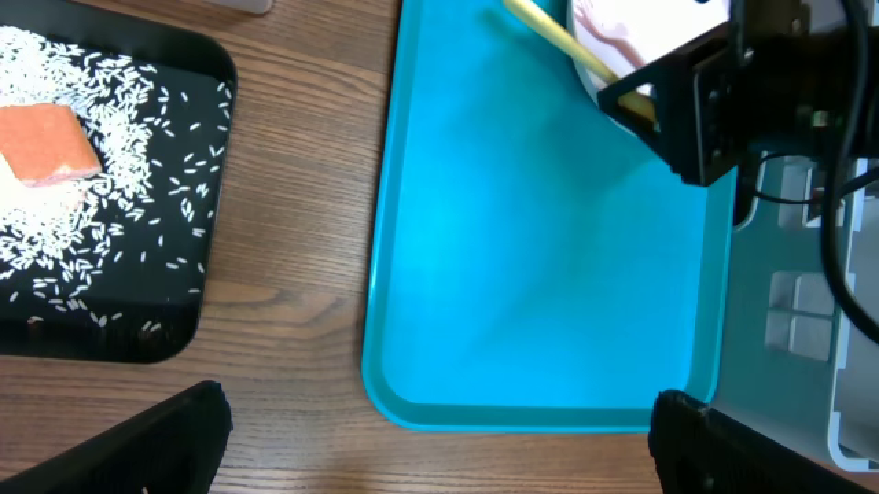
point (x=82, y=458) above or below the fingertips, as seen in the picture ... Below
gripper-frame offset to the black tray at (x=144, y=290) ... Left by 18.3 cm / down by 7.1 cm / forward by 16.3 cm
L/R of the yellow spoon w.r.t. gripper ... Right
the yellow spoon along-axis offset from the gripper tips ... 28.7 cm
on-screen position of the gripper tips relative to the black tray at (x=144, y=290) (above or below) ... Below
